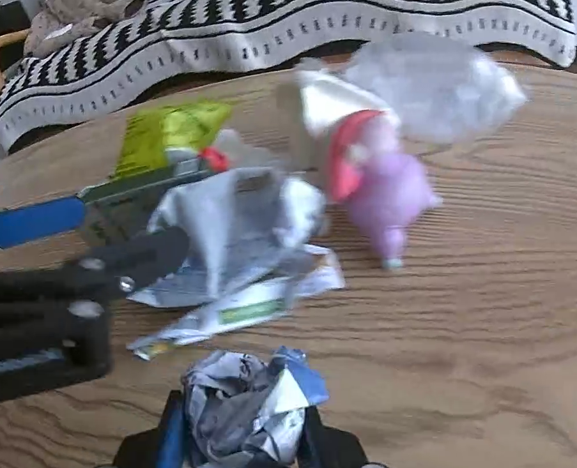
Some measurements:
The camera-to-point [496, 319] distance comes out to 172 mm.
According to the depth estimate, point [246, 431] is 92 mm from the camera.
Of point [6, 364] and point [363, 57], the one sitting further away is point [363, 57].
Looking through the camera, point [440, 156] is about 272 mm away.
